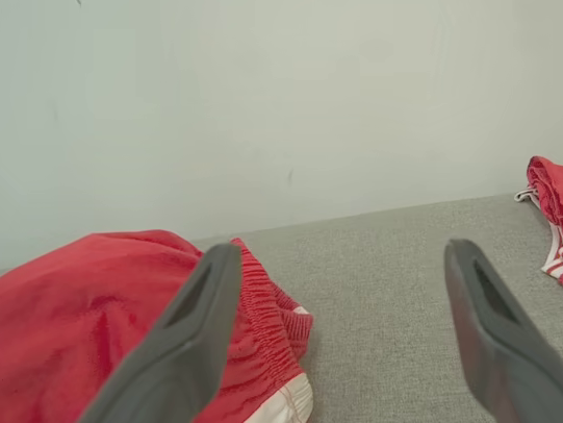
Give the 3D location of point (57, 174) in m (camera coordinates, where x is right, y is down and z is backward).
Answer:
(-0.284, -0.047, -0.708)

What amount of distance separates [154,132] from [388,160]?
0.288 metres

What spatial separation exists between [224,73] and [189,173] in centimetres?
13.4

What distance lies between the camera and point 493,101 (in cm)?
56.1

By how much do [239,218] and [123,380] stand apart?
0.604 m

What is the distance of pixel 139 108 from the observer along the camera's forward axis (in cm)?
65.2

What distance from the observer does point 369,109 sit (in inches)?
23.42

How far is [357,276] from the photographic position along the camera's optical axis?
1.196ft

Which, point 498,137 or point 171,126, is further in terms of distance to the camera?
point 171,126

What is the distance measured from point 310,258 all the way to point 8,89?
0.477m

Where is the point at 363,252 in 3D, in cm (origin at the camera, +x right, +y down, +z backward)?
(6.5, 3.2, -39.8)

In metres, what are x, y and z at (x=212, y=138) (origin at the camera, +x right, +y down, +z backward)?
(-0.081, -0.089, -0.646)

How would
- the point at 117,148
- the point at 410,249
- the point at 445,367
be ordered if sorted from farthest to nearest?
the point at 117,148
the point at 410,249
the point at 445,367

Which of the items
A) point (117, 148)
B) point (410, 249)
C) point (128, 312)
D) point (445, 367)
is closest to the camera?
point (128, 312)

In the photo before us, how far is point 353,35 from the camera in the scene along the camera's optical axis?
0.569 m

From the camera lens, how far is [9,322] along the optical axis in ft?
0.632

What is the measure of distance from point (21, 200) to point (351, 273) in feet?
1.765

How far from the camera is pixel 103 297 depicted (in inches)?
8.01

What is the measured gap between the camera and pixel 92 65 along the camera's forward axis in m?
0.644

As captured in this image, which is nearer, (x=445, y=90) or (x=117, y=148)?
(x=445, y=90)

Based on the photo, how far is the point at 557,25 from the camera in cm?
51.9

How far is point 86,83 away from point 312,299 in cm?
44.5

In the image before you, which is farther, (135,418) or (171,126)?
(171,126)
